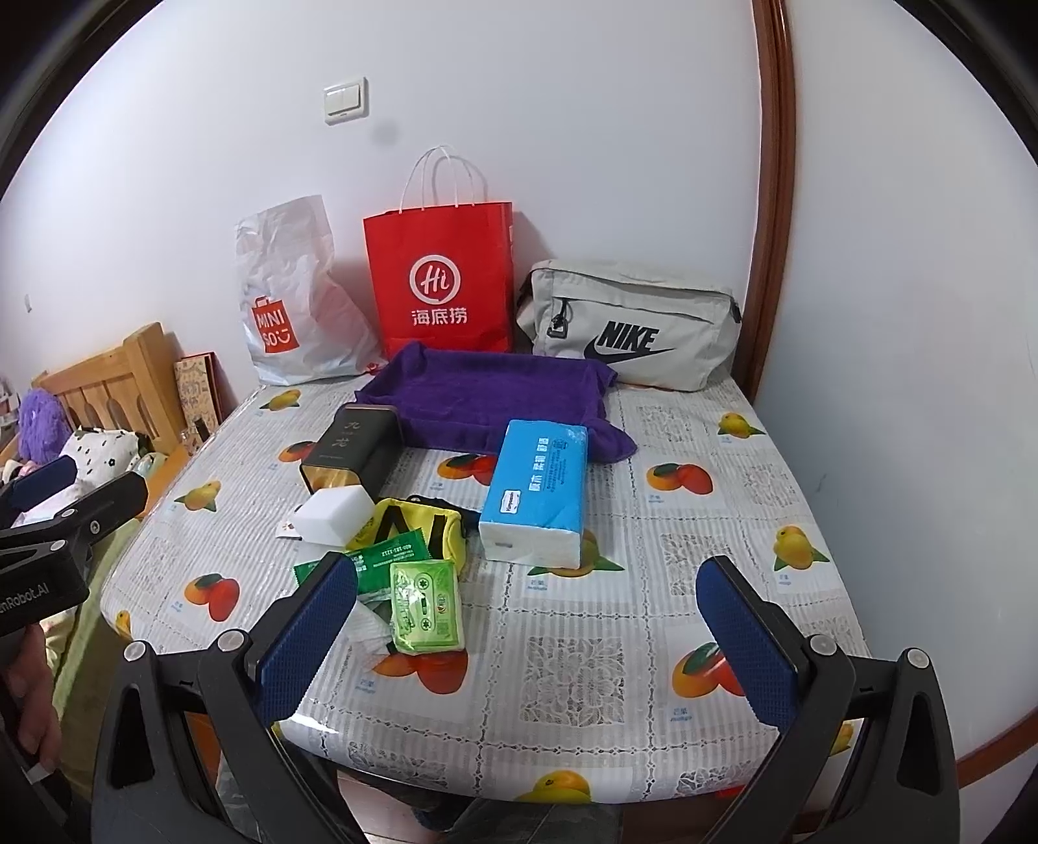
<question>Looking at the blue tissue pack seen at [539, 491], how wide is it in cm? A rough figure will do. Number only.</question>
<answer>9</answer>
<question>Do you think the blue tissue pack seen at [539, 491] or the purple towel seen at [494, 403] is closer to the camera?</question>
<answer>blue tissue pack</answer>
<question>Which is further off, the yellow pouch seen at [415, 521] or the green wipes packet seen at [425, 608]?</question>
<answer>yellow pouch</answer>
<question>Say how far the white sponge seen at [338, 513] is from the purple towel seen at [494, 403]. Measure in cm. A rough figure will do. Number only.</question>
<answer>32</answer>
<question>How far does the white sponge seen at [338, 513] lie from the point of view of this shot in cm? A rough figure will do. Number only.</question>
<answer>30</answer>
